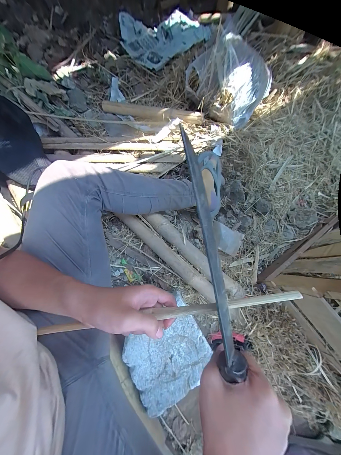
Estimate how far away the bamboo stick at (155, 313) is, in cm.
22.1
